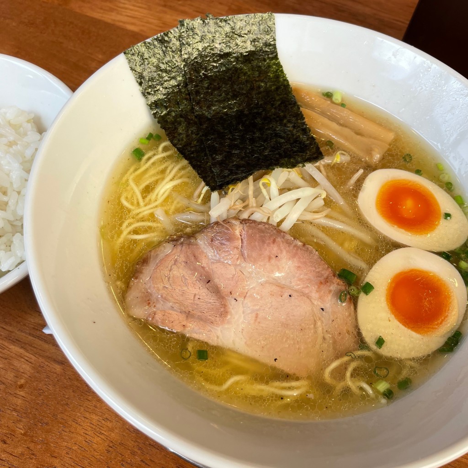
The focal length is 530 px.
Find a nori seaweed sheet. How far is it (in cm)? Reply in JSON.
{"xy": [223, 96], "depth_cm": 25.2}
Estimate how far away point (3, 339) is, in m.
0.227
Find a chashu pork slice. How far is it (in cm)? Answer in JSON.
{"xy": [247, 295], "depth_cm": 22.7}
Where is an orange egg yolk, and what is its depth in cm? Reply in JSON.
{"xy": [419, 300], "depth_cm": 22.7}
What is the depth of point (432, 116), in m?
0.262
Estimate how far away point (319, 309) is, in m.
0.227
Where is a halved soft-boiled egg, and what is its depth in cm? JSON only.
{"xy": [412, 303], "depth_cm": 22.7}
